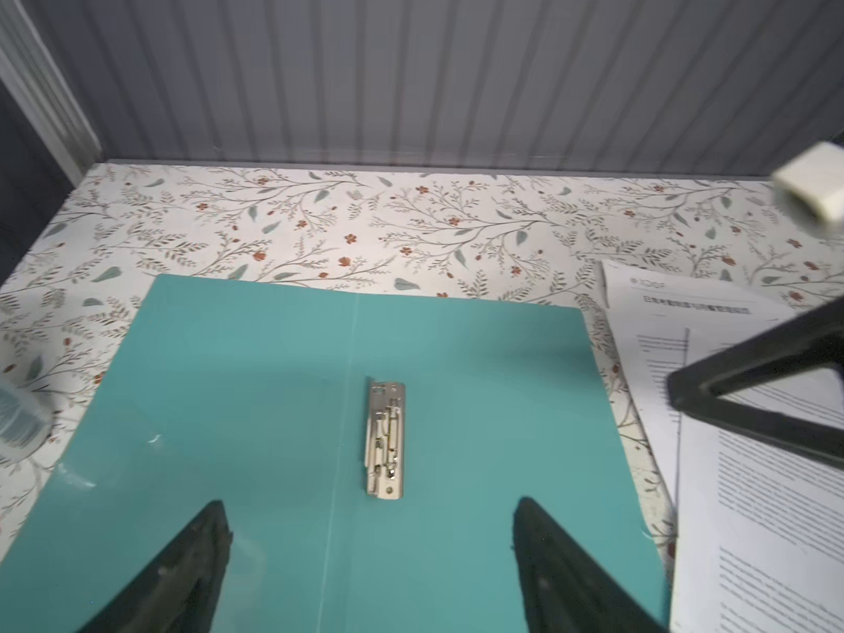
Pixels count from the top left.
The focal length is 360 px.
**Question:** Using pixel coordinates with the origin at the top-left corner, does the teal folder have a larger x value than the metal clip? Return JSON.
**Answer:** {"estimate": "no"}

**Question:** If this photo were rotated 90 degrees counterclockwise, would the teal folder be above or below the metal clip? Return JSON.
**Answer:** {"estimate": "below"}

